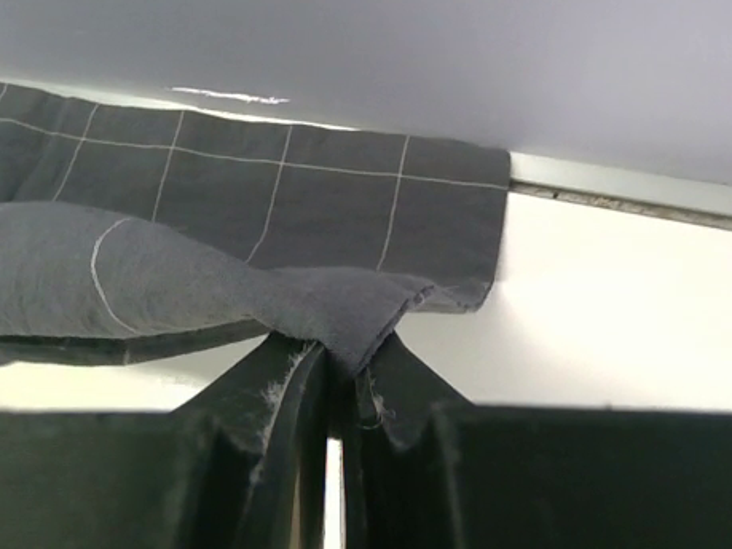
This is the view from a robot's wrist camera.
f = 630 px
### How much farther than the surface at (401, 78) is the surface at (385, 120) from the camera?
A) 3 cm
B) 25 cm
C) 12 cm
D) 6 cm
D

### Is the surface at (165, 399) further back in the scene than the surface at (134, 181)?
A) Yes
B) No
B

### How much distance separates the camera from the surface at (635, 393)?
A) 75 cm
B) 37 cm
B

